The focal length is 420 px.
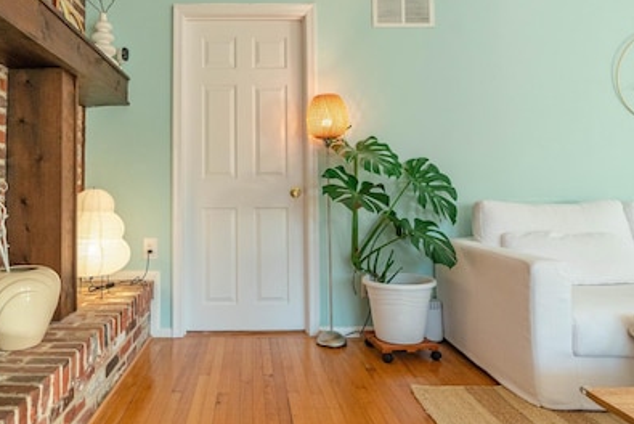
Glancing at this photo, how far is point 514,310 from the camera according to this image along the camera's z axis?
196cm

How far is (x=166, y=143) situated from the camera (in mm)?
2432

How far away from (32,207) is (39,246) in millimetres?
157

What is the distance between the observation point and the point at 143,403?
1715 mm

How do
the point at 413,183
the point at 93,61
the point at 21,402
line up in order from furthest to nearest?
the point at 413,183 → the point at 93,61 → the point at 21,402

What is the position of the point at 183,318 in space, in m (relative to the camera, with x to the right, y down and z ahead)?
(-0.82, 0.63, 2.53)

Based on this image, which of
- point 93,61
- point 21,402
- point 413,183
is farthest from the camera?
point 413,183

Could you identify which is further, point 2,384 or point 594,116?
point 594,116

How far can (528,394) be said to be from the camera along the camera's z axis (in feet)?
6.31

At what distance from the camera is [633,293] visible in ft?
6.82

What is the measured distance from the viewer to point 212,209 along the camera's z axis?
8.46 ft

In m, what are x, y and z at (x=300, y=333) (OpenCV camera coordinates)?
(-0.12, 0.73, 2.66)

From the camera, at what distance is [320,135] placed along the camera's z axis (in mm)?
2378

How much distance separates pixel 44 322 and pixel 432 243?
1.81m

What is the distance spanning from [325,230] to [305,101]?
2.59 feet

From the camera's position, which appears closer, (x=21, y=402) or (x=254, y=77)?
(x=21, y=402)

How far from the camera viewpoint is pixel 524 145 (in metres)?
2.76

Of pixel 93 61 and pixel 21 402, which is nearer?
pixel 21 402

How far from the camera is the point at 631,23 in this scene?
2.81m

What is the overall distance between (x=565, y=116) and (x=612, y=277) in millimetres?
1031

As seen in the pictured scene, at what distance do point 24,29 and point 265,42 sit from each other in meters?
1.56

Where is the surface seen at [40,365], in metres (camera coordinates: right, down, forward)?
(-0.84, 0.46, 1.22)

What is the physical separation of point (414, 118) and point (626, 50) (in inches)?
53.5
